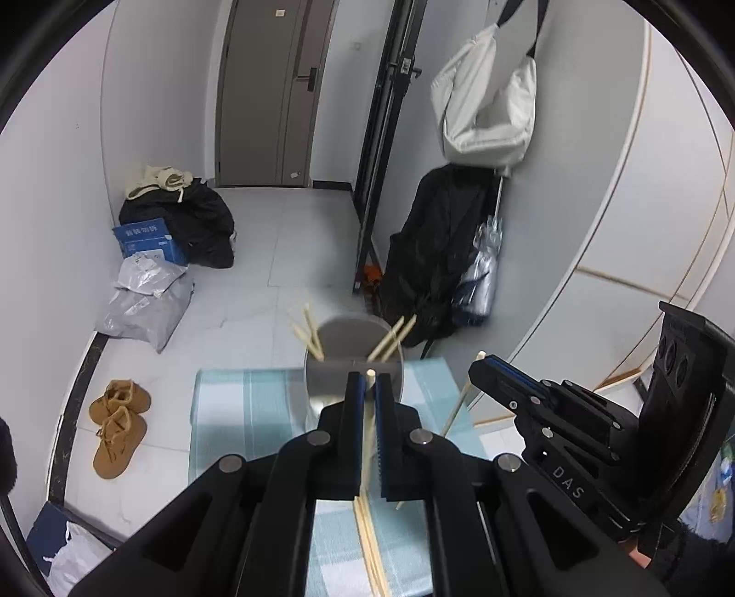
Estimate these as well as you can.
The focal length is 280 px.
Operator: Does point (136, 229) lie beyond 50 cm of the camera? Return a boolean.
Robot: True
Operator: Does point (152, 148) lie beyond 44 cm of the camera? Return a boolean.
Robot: True
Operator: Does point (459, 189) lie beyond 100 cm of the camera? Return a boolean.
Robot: False
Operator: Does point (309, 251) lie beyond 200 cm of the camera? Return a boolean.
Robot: False
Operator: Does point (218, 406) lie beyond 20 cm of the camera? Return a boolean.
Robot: True
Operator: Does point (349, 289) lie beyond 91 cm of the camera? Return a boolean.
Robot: True
